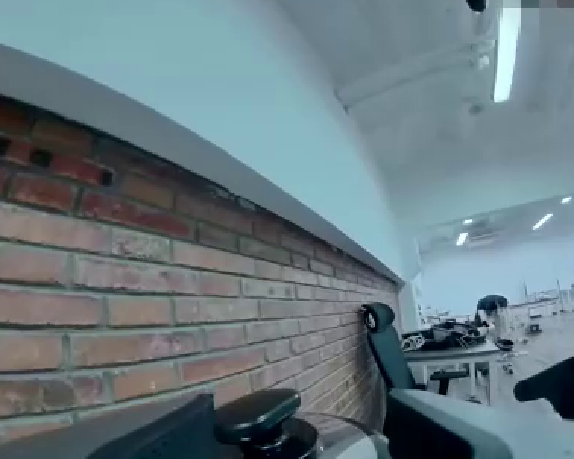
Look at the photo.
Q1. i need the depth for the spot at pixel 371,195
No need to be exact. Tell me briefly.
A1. The spot at pixel 371,195 sits about 1.7 m away.

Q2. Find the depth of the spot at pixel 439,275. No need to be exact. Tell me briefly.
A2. The spot at pixel 439,275 sits about 5.1 m away.

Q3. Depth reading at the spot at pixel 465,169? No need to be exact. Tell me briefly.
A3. The camera is 2.6 m from the spot at pixel 465,169.

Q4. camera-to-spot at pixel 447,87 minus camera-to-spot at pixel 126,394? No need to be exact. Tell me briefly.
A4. Depth difference is 1.7 m.

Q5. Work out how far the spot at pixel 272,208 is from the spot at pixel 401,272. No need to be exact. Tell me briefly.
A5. ~2.2 m

